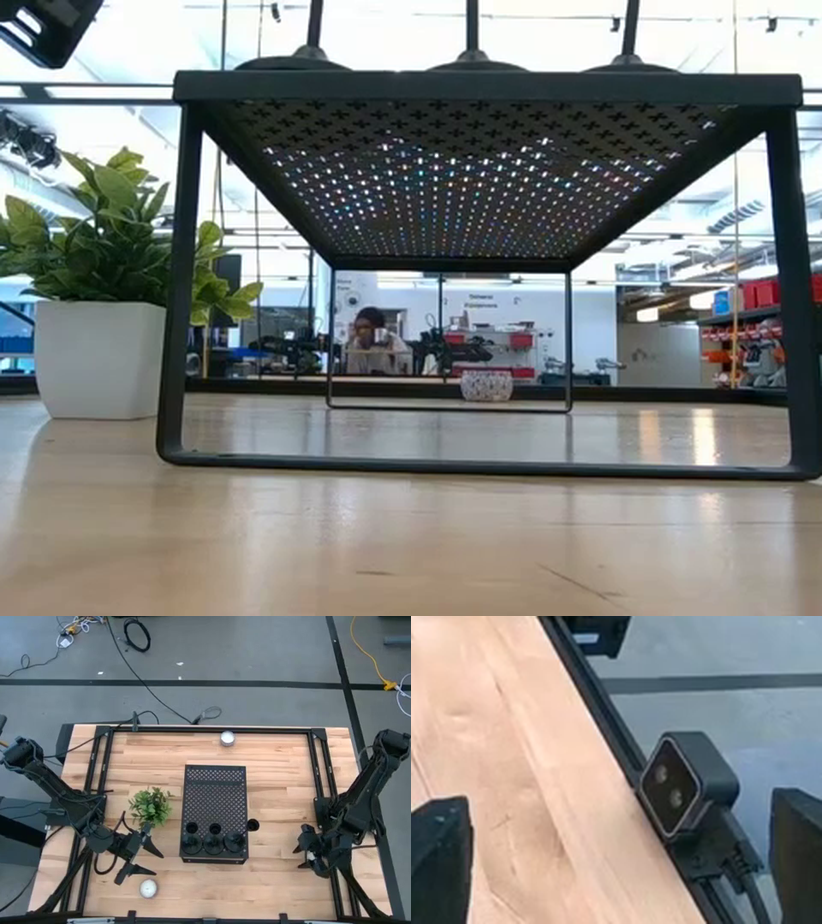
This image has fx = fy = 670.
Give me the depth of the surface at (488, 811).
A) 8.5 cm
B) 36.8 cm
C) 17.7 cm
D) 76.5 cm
B
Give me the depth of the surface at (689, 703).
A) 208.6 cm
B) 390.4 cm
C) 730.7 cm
A
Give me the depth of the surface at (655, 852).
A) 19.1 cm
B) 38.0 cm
B
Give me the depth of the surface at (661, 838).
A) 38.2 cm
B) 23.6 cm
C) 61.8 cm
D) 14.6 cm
A
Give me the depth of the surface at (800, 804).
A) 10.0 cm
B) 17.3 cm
A
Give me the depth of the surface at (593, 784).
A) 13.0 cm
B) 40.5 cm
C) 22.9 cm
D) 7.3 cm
B
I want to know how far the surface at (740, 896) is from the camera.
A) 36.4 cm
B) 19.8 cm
A
